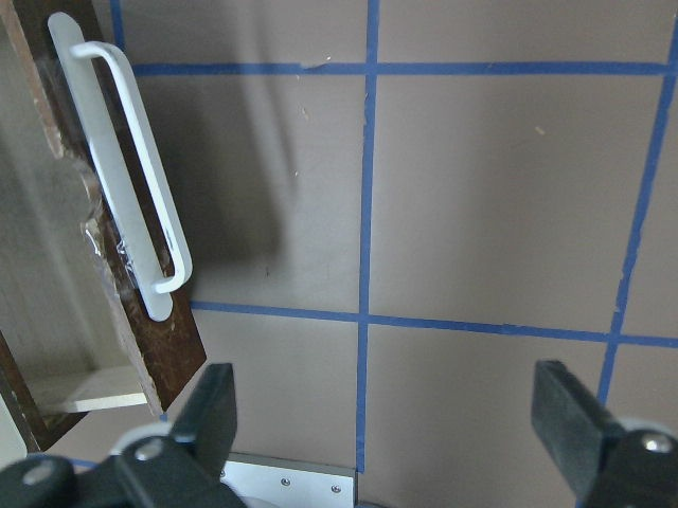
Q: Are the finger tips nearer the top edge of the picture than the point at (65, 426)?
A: yes
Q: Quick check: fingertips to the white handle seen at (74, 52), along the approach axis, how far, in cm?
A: 17.5 centimeters
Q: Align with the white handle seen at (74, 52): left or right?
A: left
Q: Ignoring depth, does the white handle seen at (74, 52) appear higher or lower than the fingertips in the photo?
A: higher
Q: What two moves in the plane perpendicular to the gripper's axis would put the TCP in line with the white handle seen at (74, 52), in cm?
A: left 18.5 centimeters, then up 13.0 centimeters
